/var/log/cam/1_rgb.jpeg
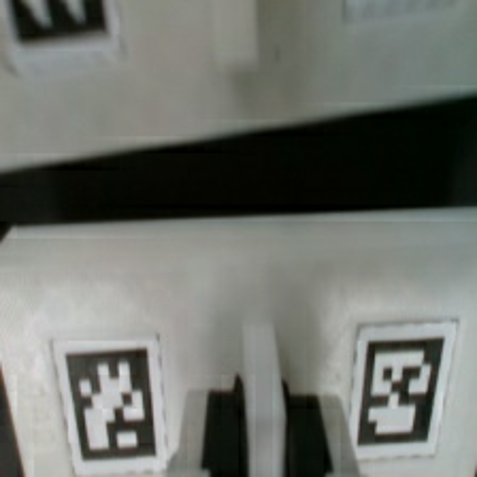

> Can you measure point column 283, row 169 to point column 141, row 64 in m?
Roughly 0.040 m
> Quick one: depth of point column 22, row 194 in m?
Roughly 0.088 m
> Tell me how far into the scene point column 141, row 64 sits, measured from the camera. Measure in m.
Roughly 0.079 m
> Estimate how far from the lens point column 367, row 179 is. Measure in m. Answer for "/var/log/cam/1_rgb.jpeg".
Roughly 0.095 m
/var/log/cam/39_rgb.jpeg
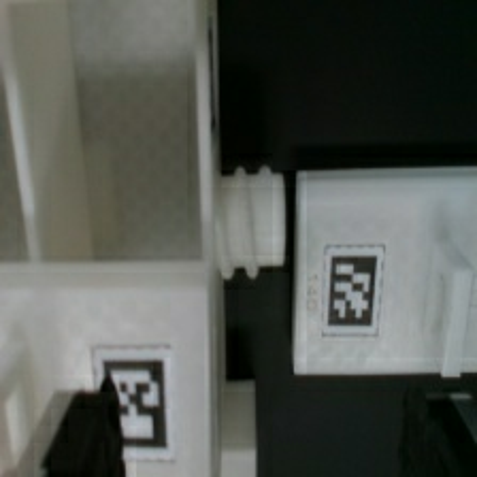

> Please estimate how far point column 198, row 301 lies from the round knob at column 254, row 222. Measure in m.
Roughly 0.027 m
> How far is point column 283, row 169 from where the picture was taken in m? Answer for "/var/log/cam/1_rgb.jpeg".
Roughly 0.093 m
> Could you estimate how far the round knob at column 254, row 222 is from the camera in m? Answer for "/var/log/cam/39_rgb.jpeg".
Roughly 0.119 m
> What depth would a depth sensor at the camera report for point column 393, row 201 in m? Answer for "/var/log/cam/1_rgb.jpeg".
Roughly 0.097 m
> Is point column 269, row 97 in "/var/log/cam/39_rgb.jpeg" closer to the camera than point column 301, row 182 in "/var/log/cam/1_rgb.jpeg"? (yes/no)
No
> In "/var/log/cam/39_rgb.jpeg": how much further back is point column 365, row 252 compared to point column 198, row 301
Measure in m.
Roughly 0.046 m
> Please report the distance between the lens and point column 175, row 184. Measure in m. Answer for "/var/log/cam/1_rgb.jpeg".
Roughly 0.093 m
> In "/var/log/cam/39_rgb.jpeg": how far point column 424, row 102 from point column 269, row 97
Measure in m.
Roughly 0.069 m
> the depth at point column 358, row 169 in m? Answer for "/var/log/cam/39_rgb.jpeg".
Roughly 0.151 m
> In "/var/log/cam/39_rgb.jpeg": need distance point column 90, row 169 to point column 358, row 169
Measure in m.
Roughly 0.122 m
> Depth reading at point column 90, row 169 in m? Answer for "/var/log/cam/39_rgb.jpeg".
Roughly 0.155 m
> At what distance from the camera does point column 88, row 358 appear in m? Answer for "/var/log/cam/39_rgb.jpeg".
Roughly 0.109 m
